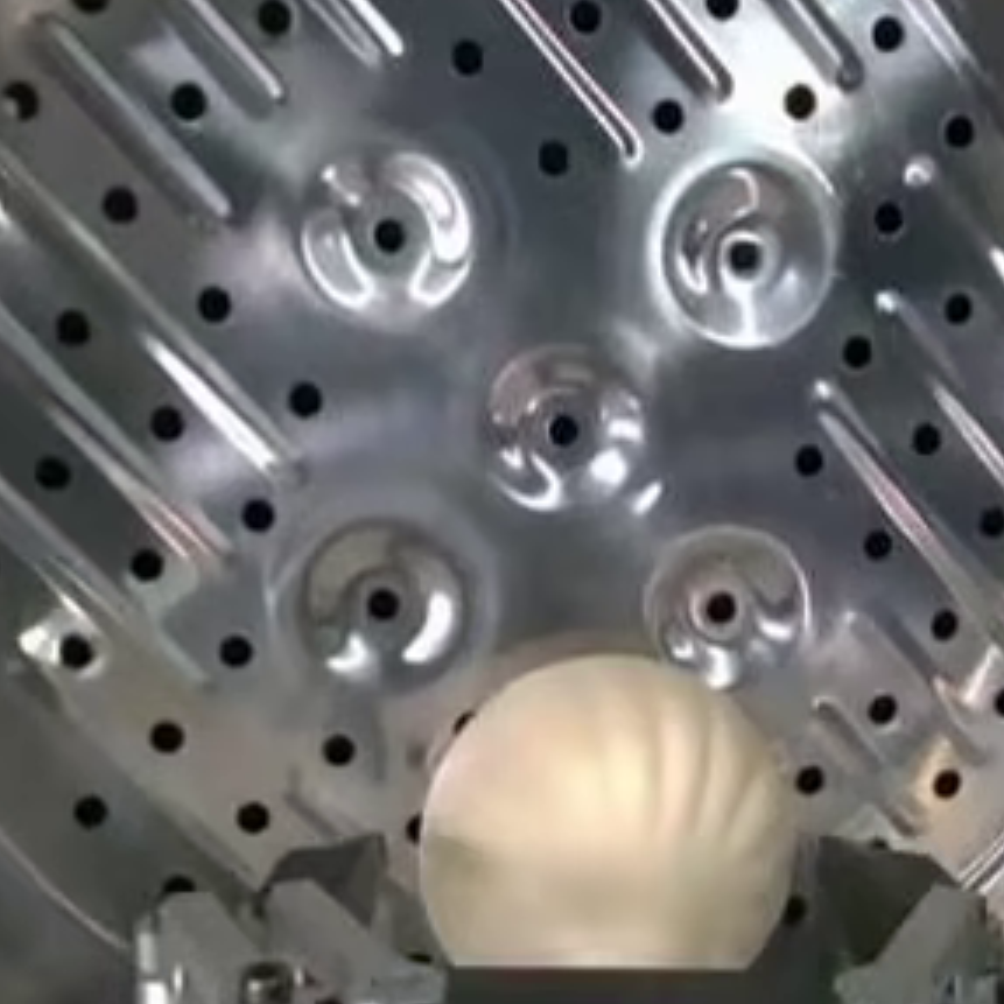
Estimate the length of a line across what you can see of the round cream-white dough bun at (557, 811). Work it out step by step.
Physical size ≈ 7.8 cm
Endpoints: (425, 811), (792, 811)
Apparent size = 792 - 425 = 367 px
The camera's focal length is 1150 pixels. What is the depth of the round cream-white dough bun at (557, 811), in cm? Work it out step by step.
Depth = focal length × physical size / apparent size = 1150 × 7.8 / 367 = 24.4 cm
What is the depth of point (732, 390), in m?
0.236
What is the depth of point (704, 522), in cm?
24.0
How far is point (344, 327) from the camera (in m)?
0.222
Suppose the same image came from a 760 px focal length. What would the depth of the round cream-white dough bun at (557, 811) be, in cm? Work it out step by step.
Depth = focal length × physical size / apparent size = 760 × 7.8 / 367 = 16.2 cm
